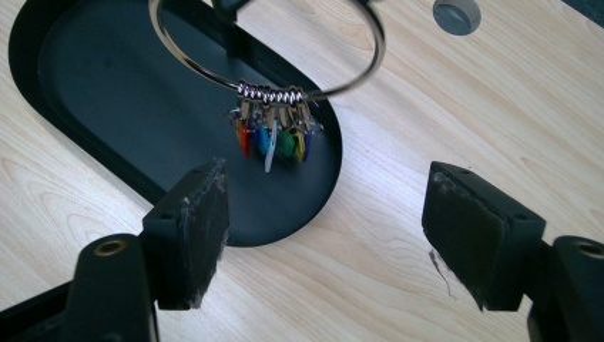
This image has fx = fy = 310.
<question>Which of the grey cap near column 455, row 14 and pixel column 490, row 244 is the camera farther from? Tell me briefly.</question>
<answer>The grey cap near column 455, row 14, by depth.</answer>
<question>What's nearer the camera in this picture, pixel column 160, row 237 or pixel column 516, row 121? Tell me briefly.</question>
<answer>It looks like pixel column 160, row 237 is nearer.</answer>
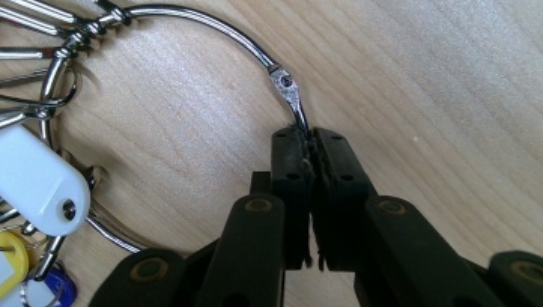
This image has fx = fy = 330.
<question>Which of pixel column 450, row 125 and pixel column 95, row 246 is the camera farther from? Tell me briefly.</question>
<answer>Pixel column 95, row 246, by depth.</answer>
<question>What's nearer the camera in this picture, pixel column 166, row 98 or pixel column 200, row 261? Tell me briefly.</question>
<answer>It looks like pixel column 200, row 261 is nearer.</answer>
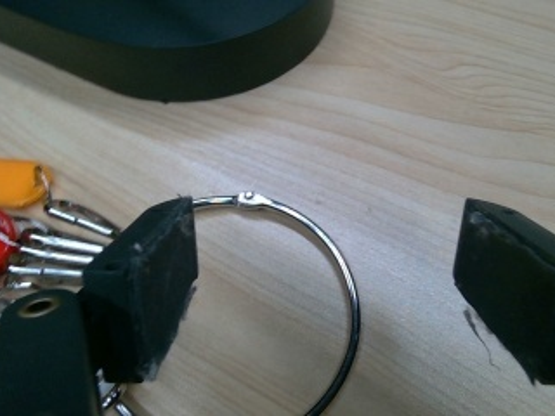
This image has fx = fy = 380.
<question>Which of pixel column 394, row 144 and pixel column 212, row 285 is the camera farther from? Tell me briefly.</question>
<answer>Pixel column 394, row 144, by depth.</answer>
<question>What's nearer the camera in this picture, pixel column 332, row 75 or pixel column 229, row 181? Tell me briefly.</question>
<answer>It looks like pixel column 229, row 181 is nearer.</answer>
